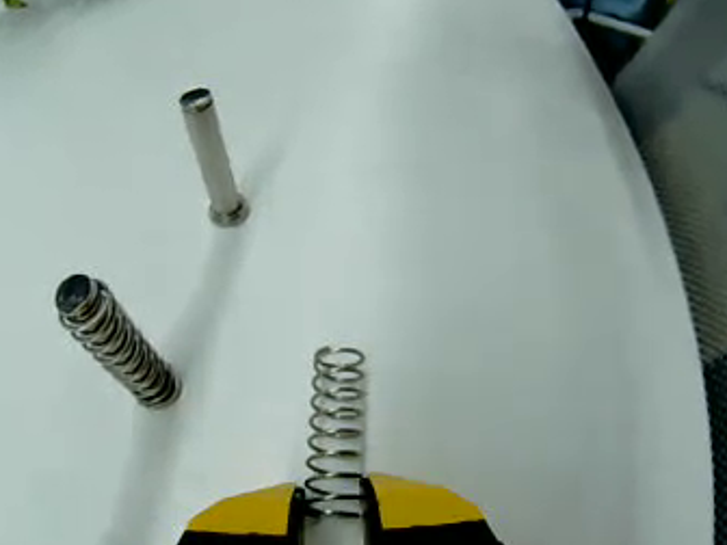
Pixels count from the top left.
Question: How do the spot at pixel column 481, row 174 and the spot at pixel column 483, row 474 compare, which is closer to the camera?
Answer: the spot at pixel column 483, row 474

Question: Which of the spot at pixel column 197, row 424 or the spot at pixel column 37, row 22 is the shorter distance from the camera?
Answer: the spot at pixel column 197, row 424

Question: Of the spot at pixel column 239, row 509 and the spot at pixel column 146, row 247, which has the smaller depth?
Answer: the spot at pixel column 239, row 509

Question: I'd like the distance from the camera to the spot at pixel column 323, row 234. Use inches.
Answer: 7.1 inches

Question: How far from the spot at pixel column 323, row 234 is the spot at pixel column 146, row 247 (inches)?
Answer: 3.0 inches

